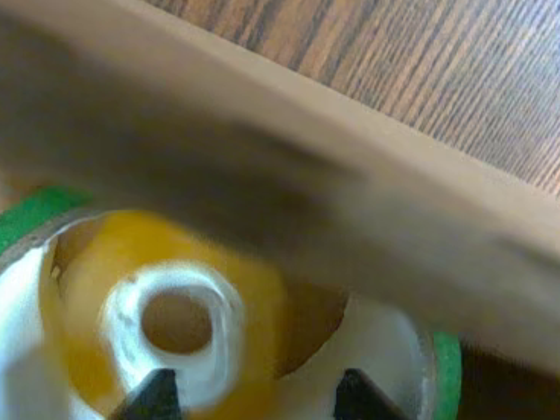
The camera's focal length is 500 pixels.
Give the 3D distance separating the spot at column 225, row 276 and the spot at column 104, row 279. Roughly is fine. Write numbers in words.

three centimetres

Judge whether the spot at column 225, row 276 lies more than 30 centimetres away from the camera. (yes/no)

no

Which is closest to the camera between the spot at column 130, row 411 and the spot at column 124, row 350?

the spot at column 130, row 411

